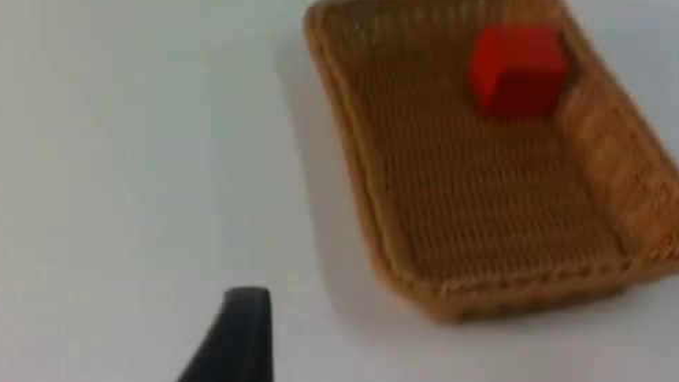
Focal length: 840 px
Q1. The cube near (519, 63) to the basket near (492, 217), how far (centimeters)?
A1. 11.2

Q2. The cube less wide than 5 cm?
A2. Nope.

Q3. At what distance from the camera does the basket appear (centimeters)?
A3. 55.2

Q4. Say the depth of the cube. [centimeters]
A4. 58.7

